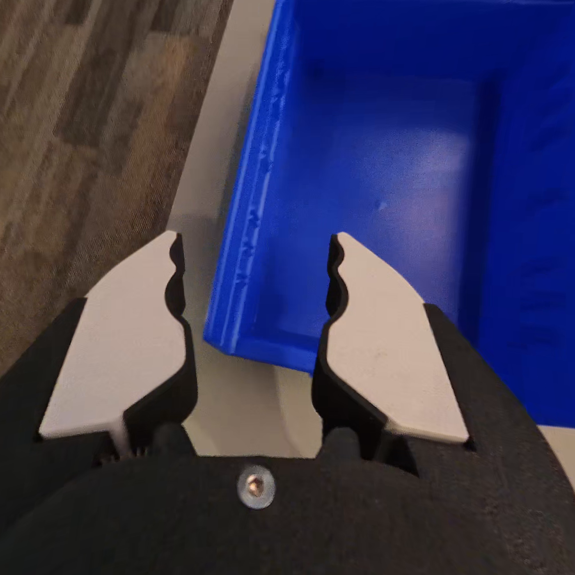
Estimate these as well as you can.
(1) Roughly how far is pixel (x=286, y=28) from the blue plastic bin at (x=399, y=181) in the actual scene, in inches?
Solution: 6.2 inches
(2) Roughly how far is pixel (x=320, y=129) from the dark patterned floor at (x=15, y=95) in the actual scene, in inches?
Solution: 58.9 inches
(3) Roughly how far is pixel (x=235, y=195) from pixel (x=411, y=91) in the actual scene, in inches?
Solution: 8.8 inches
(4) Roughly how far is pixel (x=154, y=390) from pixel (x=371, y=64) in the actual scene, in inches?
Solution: 13.7 inches
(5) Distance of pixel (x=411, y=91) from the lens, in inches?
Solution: 12.2 inches
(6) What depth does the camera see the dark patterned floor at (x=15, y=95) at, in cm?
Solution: 113.1 centimetres
